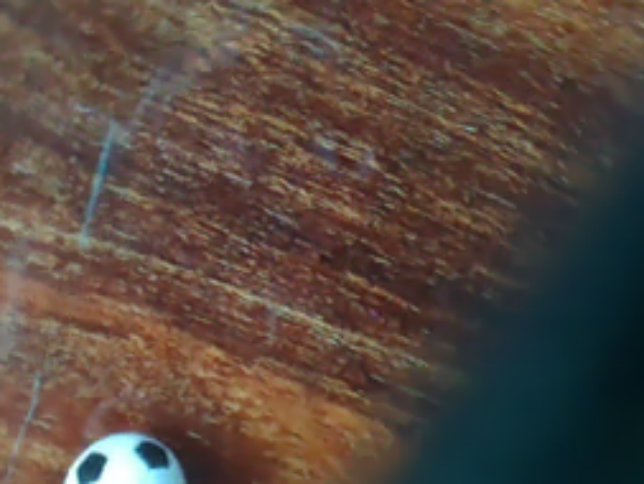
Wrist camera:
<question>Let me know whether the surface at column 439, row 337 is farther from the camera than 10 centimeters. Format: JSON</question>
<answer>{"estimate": true}</answer>
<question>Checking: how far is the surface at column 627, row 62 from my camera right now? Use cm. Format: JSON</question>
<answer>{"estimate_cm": 33.1}</answer>
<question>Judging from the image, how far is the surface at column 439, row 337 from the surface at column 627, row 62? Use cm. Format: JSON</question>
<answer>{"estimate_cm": 9.7}</answer>
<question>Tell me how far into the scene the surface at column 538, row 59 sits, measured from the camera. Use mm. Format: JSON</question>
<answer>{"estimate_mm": 330}</answer>
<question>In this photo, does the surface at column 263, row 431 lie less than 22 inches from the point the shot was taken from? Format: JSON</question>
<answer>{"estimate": true}</answer>
